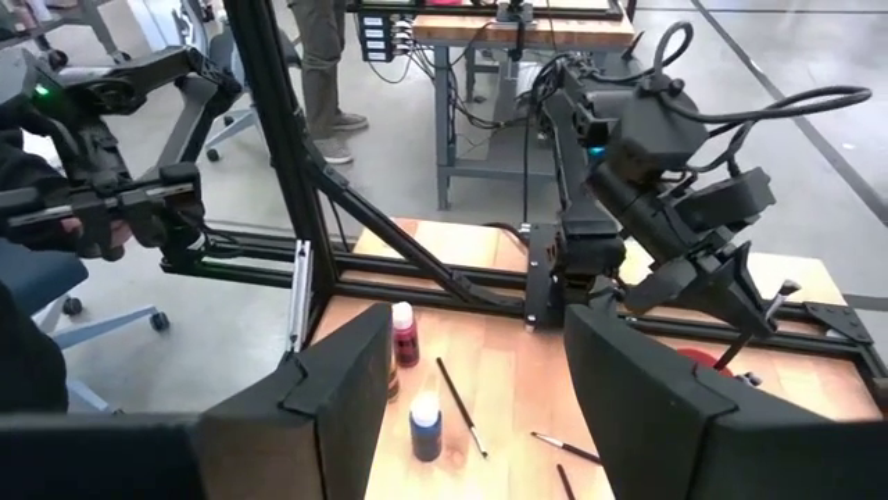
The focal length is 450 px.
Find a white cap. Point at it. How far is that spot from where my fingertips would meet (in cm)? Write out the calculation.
Where the fingertips would meet: pixel (485, 323), depth ≈ 10.9 cm
White cap: pixel (423, 407), depth ≈ 44.7 cm
Forward = object depth - fingertip depth = 44.7 - 10.9 = 33.8 cm
Right of the fingertips ≈ -2.9 cm
Down from the fingertips ≈ 14.1 cm
Straight-line distance = √(forward² + right² + down²) = √(33.8² + (-2.9)² + 14.1²) = 36.7 cm
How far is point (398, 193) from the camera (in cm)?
222.8
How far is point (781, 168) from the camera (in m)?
2.371
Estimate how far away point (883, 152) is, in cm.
244.1
